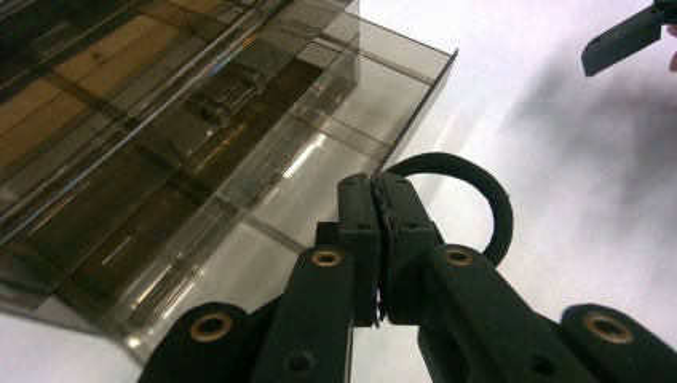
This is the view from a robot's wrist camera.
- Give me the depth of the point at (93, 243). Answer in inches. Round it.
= 6
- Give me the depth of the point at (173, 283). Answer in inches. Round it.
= 8
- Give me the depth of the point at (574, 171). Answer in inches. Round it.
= 9
